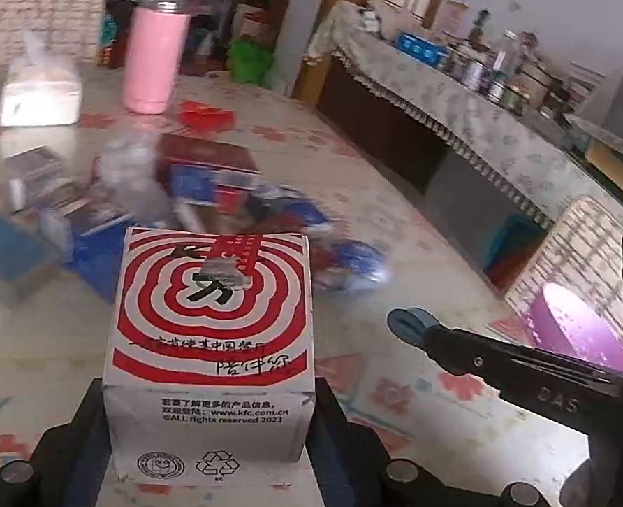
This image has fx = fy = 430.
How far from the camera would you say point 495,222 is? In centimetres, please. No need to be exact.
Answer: 180
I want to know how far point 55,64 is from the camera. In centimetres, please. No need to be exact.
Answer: 41
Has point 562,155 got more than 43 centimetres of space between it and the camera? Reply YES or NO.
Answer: YES.
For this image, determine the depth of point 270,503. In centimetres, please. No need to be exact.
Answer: 20
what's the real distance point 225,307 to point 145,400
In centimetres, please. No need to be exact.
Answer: 3
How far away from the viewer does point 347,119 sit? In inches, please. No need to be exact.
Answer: 69
